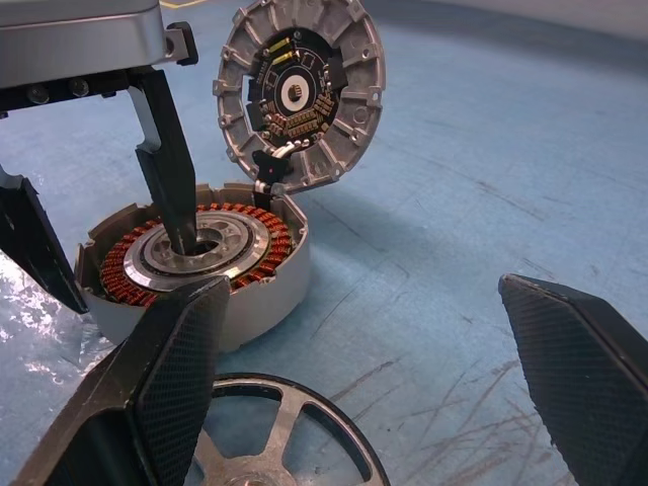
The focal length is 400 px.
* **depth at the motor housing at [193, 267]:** 16.5 centimetres.
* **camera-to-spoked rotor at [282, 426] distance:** 13.4 centimetres.
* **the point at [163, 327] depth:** 7.2 centimetres.
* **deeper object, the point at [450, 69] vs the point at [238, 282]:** The point at [450, 69].
